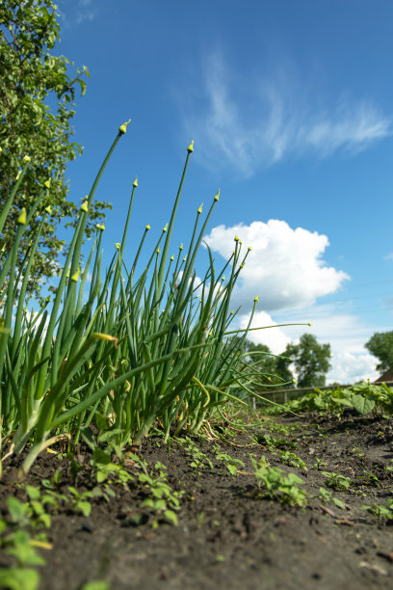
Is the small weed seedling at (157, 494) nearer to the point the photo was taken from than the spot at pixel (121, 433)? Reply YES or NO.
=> YES
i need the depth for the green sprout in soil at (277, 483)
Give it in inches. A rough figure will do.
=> 26 inches
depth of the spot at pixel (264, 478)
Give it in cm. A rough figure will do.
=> 65 centimetres
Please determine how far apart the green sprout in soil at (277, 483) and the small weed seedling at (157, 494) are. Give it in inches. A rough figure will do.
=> 8 inches
